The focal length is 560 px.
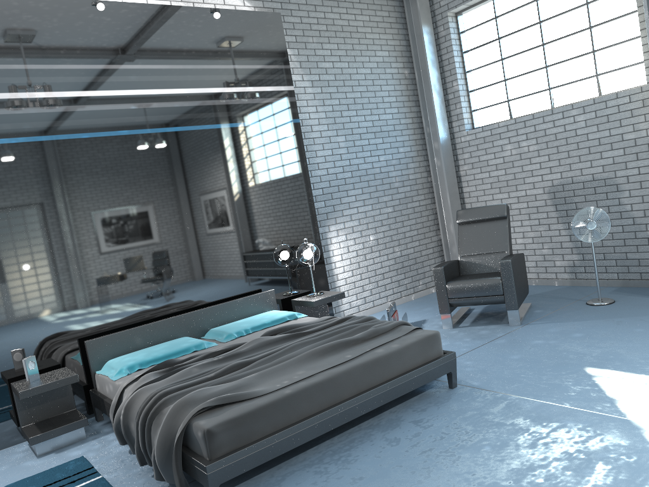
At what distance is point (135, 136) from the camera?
5024mm

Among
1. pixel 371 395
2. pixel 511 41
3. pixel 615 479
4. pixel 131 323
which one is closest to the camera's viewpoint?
pixel 615 479

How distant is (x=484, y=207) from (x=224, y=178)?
2.72m

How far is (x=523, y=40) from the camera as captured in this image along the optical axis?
6548mm

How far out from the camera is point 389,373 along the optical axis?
360 centimetres

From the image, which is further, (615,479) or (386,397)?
(386,397)

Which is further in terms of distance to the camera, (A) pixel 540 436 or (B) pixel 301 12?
(B) pixel 301 12

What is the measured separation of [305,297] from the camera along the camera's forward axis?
5.78m

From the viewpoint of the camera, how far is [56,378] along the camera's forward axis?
416cm

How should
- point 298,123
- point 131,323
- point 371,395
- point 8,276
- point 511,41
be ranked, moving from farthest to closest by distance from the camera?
point 511,41, point 298,123, point 131,323, point 8,276, point 371,395

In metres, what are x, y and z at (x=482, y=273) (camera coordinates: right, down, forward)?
(1.60, 0.30, 5.69)

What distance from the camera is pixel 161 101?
519cm

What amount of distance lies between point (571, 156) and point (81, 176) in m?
4.97

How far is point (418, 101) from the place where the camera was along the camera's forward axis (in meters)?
7.42

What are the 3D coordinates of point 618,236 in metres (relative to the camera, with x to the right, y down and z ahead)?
(3.09, -0.07, 5.91)

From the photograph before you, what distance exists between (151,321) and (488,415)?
9.98 feet

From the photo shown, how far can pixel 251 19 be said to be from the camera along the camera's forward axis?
579 cm

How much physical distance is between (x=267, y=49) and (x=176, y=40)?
3.27ft

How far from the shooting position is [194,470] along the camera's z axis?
2925mm

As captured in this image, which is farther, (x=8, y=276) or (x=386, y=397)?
(x=8, y=276)

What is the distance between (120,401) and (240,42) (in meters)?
3.65

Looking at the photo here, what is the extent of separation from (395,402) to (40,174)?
331 cm

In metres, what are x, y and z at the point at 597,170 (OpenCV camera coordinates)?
(2.89, -0.77, 5.95)
